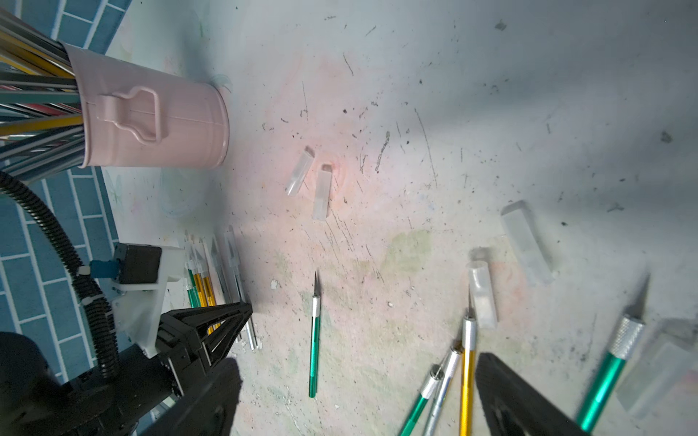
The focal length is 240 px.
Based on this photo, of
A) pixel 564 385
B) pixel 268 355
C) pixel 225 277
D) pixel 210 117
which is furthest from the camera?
pixel 225 277

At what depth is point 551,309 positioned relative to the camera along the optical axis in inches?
5.60

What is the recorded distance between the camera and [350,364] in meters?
0.24

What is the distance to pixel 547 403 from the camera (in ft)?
0.23

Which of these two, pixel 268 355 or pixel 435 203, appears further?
pixel 268 355

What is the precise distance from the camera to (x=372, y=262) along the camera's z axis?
20.5cm

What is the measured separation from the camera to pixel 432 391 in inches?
7.45

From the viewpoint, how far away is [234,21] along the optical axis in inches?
9.74

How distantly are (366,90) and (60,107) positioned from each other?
0.22 metres

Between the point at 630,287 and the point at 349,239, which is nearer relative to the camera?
the point at 630,287

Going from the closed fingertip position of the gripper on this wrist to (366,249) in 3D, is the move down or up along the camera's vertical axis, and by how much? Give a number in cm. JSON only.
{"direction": "up", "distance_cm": 3.2}

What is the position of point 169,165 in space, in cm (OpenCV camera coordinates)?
(-19.5, -6.0, 26.2)

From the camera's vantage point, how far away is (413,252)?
0.602 feet

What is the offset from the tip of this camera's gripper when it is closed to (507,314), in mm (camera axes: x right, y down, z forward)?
(98, 2, 60)

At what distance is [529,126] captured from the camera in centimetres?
13.5

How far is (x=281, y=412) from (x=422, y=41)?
395mm

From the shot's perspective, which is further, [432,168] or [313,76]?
[313,76]

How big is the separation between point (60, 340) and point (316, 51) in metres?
0.77

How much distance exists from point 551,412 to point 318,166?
0.20 metres

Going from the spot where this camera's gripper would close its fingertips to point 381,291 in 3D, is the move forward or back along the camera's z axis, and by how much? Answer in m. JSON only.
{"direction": "forward", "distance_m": 0.109}

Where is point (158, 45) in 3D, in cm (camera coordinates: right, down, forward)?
(-26.6, -23.1, 33.6)

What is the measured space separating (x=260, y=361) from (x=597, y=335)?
33.7cm

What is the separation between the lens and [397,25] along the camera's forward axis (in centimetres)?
16.4

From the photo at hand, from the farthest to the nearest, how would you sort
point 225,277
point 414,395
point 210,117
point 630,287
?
point 225,277, point 210,117, point 414,395, point 630,287

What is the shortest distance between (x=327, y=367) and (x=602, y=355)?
0.709ft

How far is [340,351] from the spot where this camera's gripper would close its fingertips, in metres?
0.16

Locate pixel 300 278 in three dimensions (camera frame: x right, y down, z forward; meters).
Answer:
(-0.054, 0.052, 0.257)
